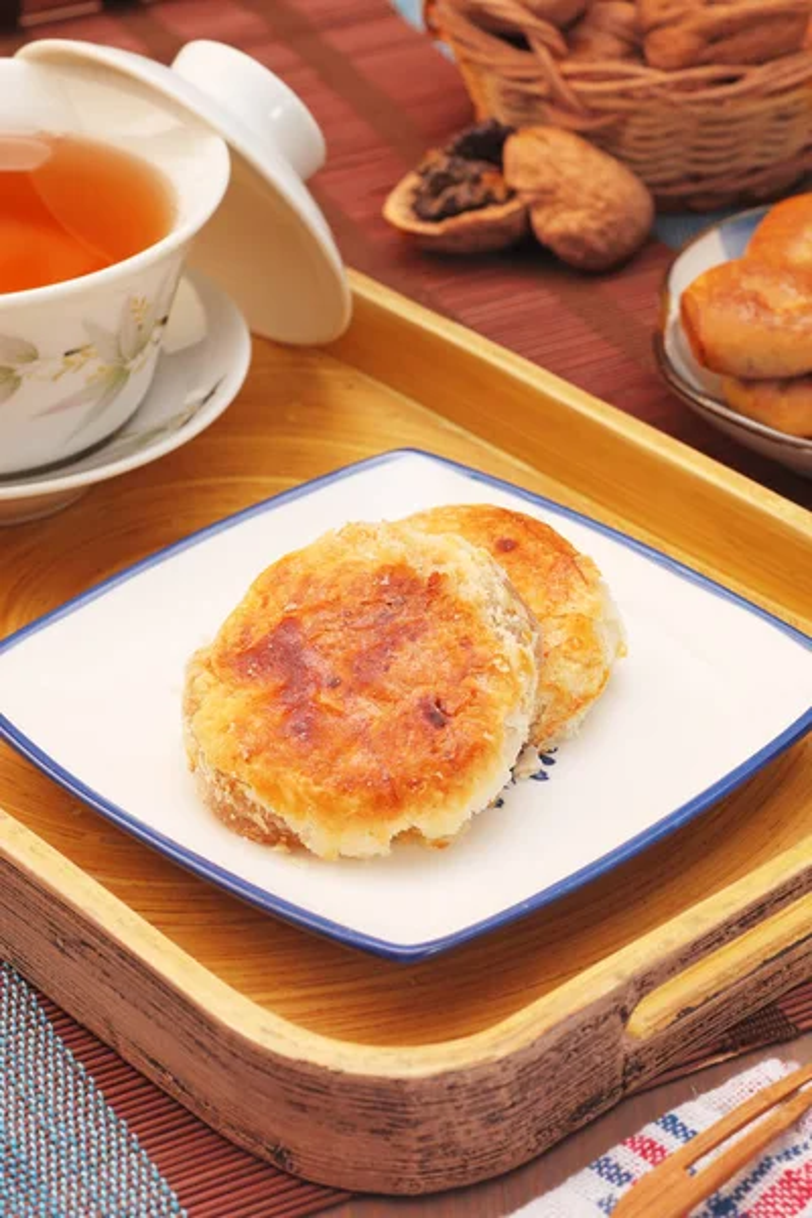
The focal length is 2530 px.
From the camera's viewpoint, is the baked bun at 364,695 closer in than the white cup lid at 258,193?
Yes

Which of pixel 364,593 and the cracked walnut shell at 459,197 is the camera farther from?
The cracked walnut shell at 459,197

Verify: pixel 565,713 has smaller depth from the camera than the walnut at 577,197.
Yes

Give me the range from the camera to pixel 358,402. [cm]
61.7 cm

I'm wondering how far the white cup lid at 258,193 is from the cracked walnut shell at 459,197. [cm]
11.3 cm

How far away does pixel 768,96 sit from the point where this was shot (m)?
0.684 m

